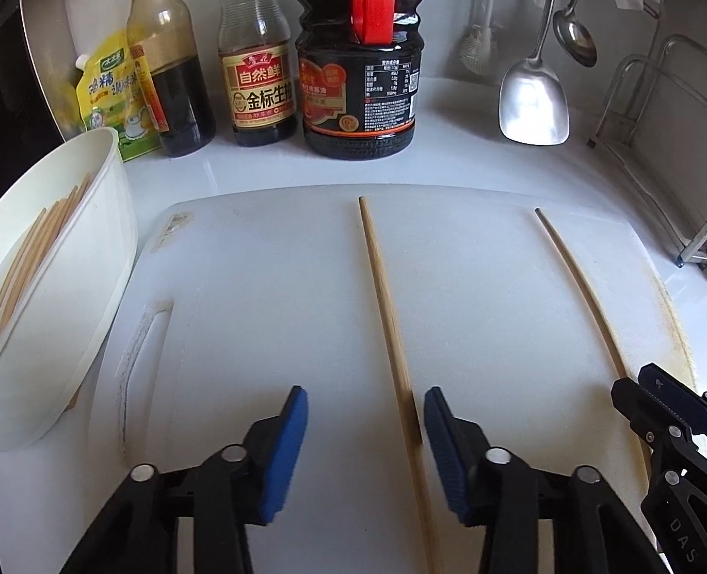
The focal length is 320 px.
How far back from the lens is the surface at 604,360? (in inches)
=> Roughly 5.1 in.
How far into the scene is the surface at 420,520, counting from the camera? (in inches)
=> 3.7 in, roughly.
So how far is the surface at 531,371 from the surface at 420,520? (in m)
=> That's roughly 0.085 m.
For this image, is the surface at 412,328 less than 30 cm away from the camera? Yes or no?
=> yes
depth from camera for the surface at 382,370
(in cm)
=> It's roughly 13.2 cm from the lens.
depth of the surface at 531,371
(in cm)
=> Depth: 12.9 cm.
